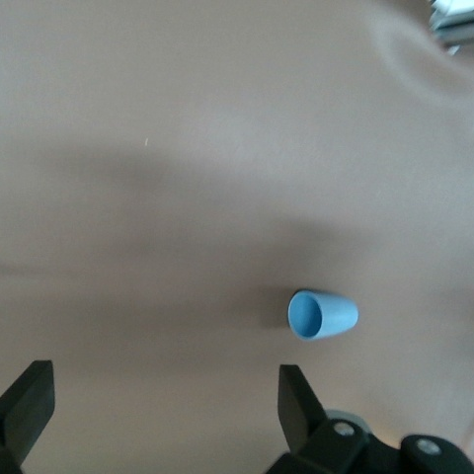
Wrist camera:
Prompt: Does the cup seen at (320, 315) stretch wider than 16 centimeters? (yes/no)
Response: No.

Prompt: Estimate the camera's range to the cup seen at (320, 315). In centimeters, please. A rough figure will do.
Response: Approximately 64 centimeters.

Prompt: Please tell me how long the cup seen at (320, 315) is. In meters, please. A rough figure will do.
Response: Estimated 0.12 meters.

